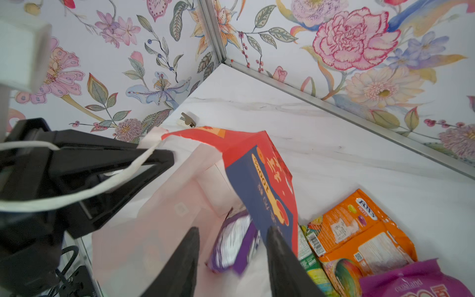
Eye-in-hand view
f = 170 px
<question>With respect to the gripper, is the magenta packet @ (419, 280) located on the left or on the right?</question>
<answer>The answer is right.</answer>
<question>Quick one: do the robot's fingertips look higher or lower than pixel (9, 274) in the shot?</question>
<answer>The robot's fingertips are higher in the shot.</answer>
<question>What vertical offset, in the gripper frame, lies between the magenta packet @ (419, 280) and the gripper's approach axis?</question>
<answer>It's 20.7 centimetres down.</answer>
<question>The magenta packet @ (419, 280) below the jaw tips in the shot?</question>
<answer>Yes.</answer>
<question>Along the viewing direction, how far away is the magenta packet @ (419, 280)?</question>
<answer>It's 25.9 centimetres away.</answer>
